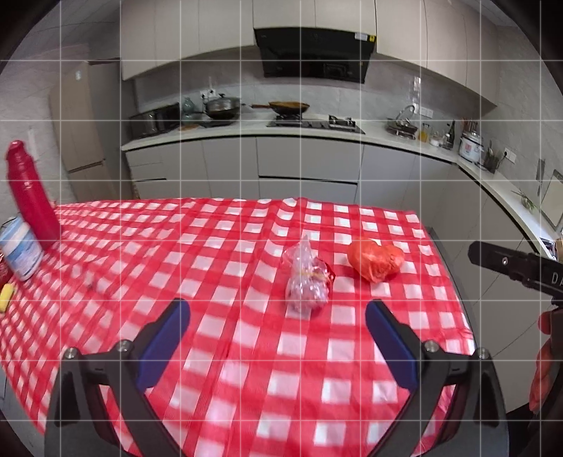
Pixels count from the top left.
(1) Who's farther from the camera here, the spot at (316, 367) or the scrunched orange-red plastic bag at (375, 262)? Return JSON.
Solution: {"answer": "scrunched orange-red plastic bag at (375, 262)"}
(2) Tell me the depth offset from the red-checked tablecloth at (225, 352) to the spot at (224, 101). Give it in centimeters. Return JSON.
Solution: {"answer_cm": 124.0}
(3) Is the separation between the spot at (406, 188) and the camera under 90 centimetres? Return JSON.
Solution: {"answer": false}
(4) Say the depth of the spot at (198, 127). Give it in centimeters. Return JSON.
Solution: {"answer_cm": 159.6}
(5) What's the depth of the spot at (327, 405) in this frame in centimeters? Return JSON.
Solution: {"answer_cm": 18.8}
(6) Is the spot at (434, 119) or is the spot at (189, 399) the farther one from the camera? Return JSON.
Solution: {"answer": "spot at (434, 119)"}
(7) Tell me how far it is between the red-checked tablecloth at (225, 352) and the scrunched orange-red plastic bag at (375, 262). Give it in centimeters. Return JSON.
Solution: {"answer_cm": 24.6}
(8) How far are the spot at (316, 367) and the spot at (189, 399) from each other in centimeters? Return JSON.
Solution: {"answer_cm": 16.2}
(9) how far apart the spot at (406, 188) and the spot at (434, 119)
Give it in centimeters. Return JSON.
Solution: {"answer_cm": 93.9}
